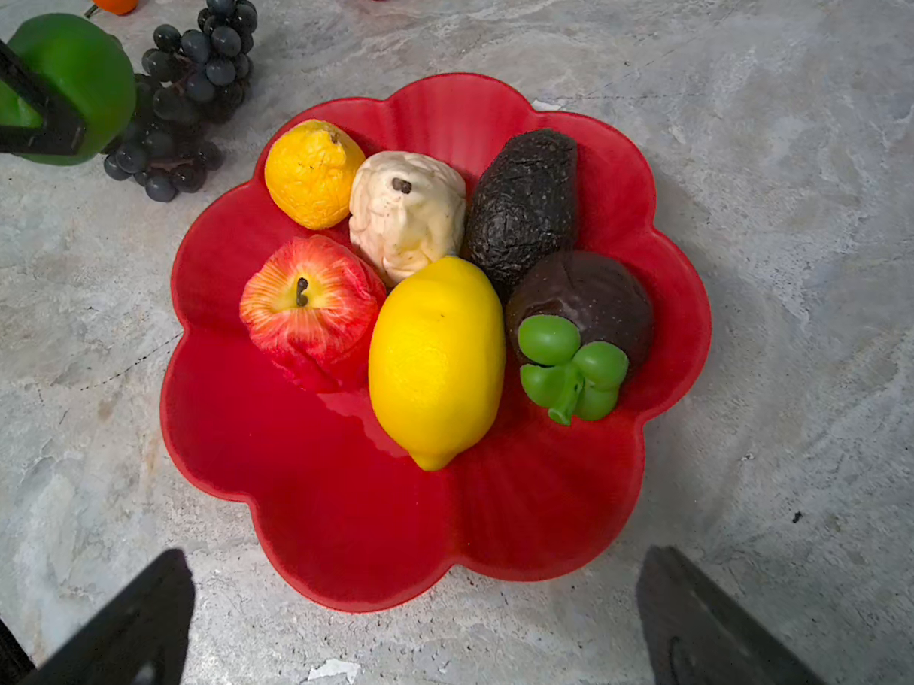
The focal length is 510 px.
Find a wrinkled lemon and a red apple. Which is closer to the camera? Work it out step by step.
Wrinkled lemon: pixel (315, 156), depth ≈ 26.4 cm
Red apple: pixel (315, 295), depth ≈ 22.9 cm
Compare the depths: 22.9 < 26.4
Answer: red apple
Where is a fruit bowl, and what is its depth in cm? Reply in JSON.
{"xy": [365, 526], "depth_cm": 21.7}
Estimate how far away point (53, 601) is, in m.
0.25
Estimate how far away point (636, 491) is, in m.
0.19
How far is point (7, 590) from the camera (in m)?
0.26
